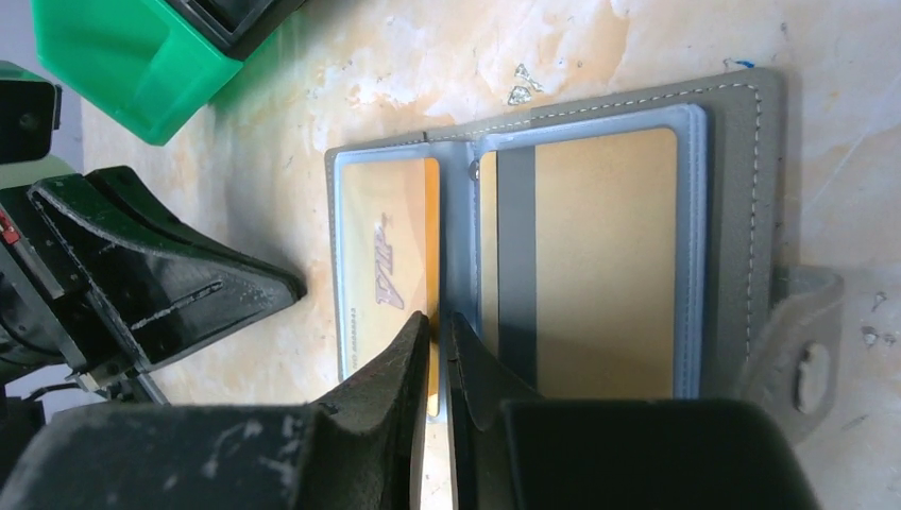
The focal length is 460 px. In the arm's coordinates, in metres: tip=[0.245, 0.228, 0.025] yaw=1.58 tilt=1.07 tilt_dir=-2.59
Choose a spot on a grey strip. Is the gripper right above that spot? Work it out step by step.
Grey strip: at (517, 265)
Where the gripper would land: (447, 319)
Offset right in the image ≈ 0.027 m
Offset up in the image ≈ 0.019 m
Image right, in the arm's axes = (cos(yaw), sin(yaw)) = (cos(1.58), sin(1.58)) = (-0.009, 1.000)
Image up, in the arm's axes = (-sin(yaw), cos(yaw)) = (-1.000, -0.009)
Move = offset right × image right + offset up × image up = 0.027 × (-0.009, 1.000) + 0.019 × (-1.000, -0.009) = (-0.019, 0.027) m
Target = tip + move = (0.245, 0.228) + (-0.019, 0.027) = (0.226, 0.255) m
Length of the move = √((-0.019)² + 0.027²) = 0.033 m
Lined up (within 0.02 m)? 0.033 ≥ 0.02, so no
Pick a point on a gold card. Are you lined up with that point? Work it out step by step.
Gold card: at (601, 202)
Where the gripper would land: (447, 319)
Offset right in the image ≈ 0.052 m
Offset up in the image ≈ 0.036 m
Image right, in the arm's axes = (cos(yaw), sin(yaw)) = (cos(1.58), sin(1.58)) = (-0.009, 1.000)
Image up, in the arm's axes = (-sin(yaw), cos(yaw)) = (-1.000, -0.009)
Move = offset right × image right + offset up × image up = 0.052 × (-0.009, 1.000) + 0.036 × (-1.000, -0.009) = (-0.036, 0.052) m
Target = tip + move = (0.245, 0.228) + (-0.036, 0.052) = (0.209, 0.280) m
Length of the move = √((-0.036)² + 0.052²) = 0.063 m
Lined up (within 0.02 m)? 0.063 ≥ 0.02, so no
